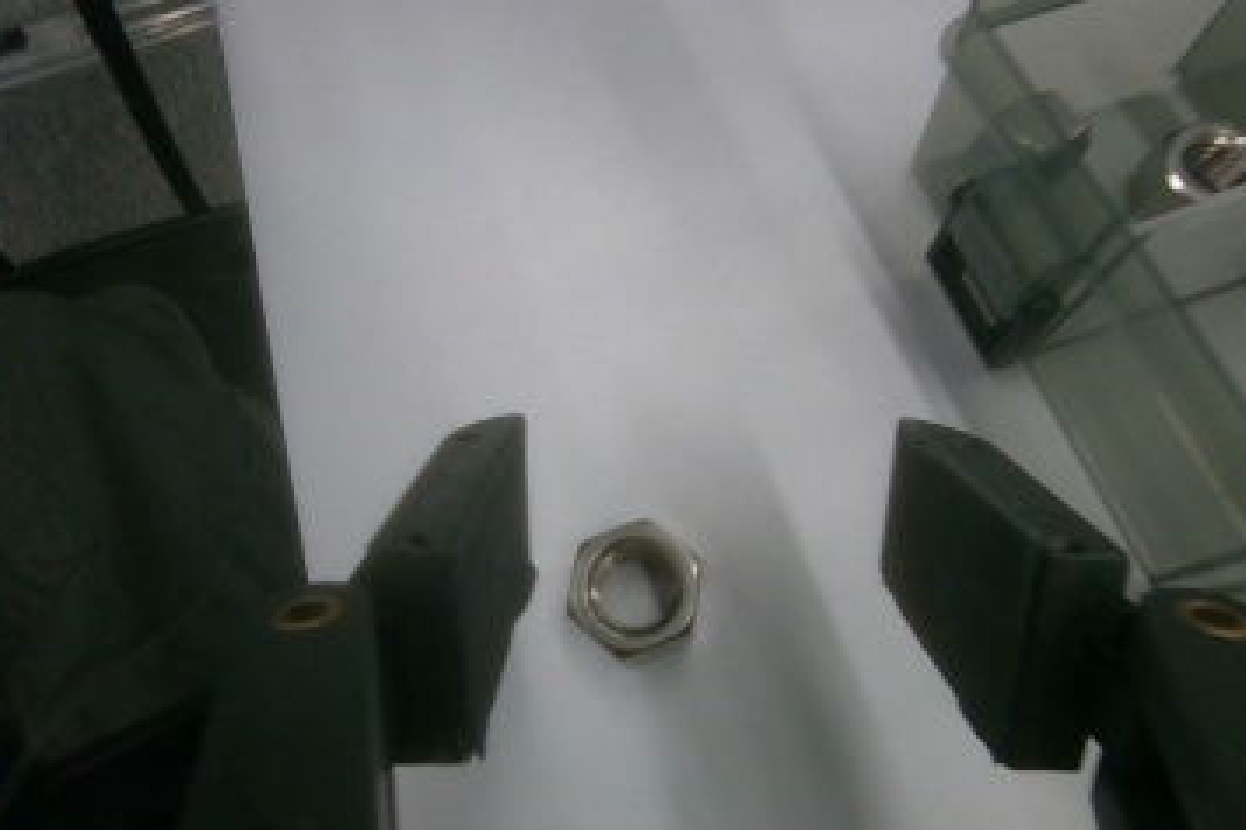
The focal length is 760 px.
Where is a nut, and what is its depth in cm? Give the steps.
Position in the image: (638, 544)
Edge pixels: (633, 523), (633, 656)
Size in the image = 656 − 523 = 133 px
Actual size ≈ 2.1 cm
Depth = focal length × actual size / size in the image = 760 × 2.1 / 133 = 12.0 cm
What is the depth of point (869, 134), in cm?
16.5
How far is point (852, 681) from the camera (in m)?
0.128
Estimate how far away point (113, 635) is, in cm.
19.9
